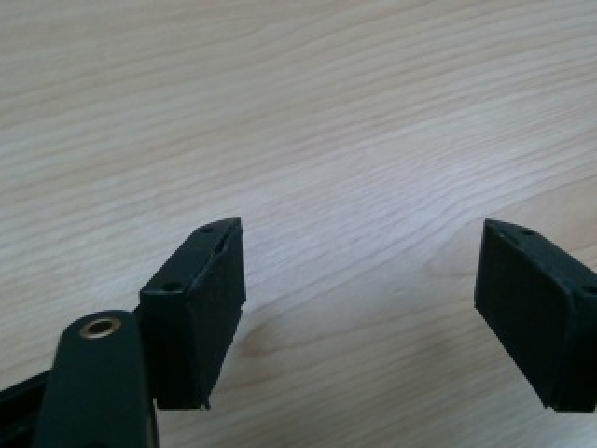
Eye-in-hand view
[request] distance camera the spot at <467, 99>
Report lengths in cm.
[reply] 15.6 centimetres.
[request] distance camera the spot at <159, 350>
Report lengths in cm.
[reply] 7.1 centimetres.
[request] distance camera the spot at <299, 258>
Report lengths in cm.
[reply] 12.6 centimetres.
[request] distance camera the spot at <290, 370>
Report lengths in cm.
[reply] 11.0 centimetres.
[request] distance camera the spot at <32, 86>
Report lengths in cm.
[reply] 16.5 centimetres.
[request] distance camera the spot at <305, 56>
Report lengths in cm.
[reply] 16.9 centimetres.
